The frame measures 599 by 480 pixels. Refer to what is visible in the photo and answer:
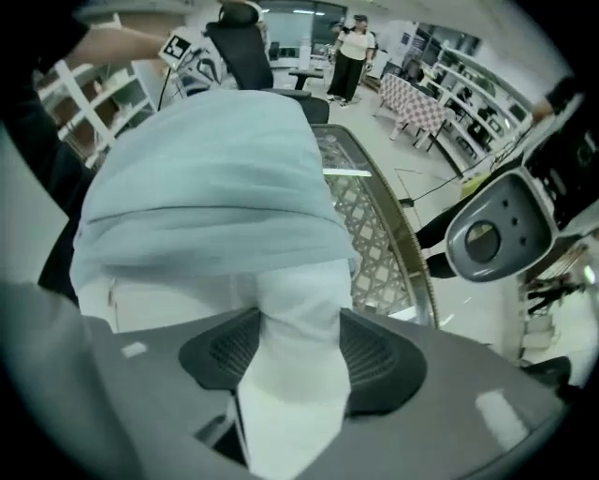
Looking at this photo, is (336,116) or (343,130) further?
(336,116)

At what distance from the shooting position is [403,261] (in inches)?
9.67

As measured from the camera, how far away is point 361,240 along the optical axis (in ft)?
0.833

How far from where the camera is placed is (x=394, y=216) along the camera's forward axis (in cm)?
27.2

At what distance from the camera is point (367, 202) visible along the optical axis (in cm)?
28.4

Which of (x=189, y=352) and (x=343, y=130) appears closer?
(x=189, y=352)

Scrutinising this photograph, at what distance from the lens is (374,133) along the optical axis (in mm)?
1524

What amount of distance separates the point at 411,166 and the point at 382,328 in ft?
6.968

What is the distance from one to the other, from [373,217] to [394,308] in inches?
7.17

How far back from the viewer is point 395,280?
0.232 meters

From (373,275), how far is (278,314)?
0.208 meters

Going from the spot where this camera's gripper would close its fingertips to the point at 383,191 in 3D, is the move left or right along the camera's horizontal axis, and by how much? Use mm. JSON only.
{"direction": "right", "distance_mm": 201}

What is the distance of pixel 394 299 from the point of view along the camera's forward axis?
8.68 inches

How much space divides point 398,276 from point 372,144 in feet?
6.027

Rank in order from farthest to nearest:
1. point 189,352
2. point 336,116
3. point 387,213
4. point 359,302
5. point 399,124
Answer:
point 336,116 → point 399,124 → point 387,213 → point 359,302 → point 189,352

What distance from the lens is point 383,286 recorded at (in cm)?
22.8

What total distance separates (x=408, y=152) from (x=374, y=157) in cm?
75.2

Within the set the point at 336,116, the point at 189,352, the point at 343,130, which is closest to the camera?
the point at 189,352

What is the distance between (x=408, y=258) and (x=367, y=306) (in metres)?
0.135

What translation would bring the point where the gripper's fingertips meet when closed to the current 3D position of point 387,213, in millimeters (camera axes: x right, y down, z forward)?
(197, -112, 169)

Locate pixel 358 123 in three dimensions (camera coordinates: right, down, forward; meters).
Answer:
(0.844, -1.664, 1.577)

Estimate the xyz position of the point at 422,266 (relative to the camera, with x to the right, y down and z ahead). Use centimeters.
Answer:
(25.3, 5.4, 23.4)

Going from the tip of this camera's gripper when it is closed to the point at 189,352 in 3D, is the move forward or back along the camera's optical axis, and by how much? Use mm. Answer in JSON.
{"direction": "back", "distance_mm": 63}

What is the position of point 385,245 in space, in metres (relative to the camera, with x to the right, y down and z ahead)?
(0.169, 0.009, 0.254)

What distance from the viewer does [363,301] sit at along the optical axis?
0.217m

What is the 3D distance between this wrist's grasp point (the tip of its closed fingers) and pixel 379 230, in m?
0.243

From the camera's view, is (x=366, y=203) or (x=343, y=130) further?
(x=343, y=130)
